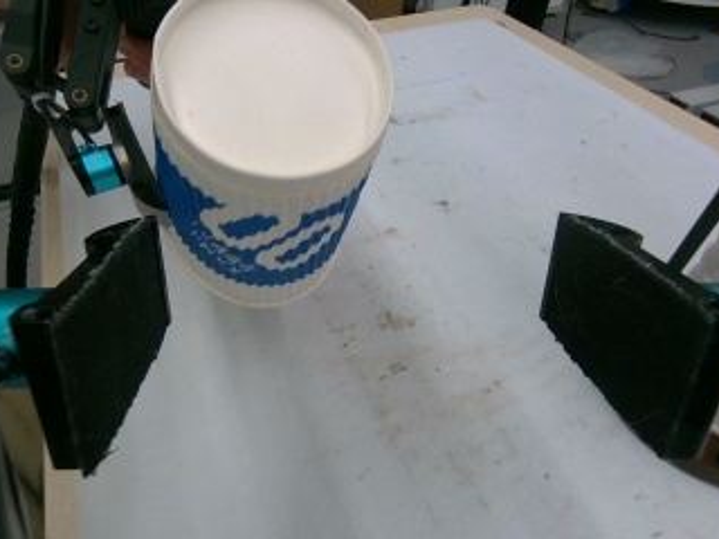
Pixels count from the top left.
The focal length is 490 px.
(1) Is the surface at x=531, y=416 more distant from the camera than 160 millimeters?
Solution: Yes
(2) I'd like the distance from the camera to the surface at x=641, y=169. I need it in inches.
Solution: That's 15.8 inches.
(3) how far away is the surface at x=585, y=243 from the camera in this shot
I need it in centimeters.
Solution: Roughly 9.5 centimeters.
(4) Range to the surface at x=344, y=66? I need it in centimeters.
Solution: The surface at x=344, y=66 sits about 13.0 centimeters away.
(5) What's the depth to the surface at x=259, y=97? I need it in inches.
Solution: 4.8 inches, roughly.
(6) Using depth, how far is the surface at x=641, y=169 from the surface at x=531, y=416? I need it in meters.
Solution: Close to 0.256 meters.
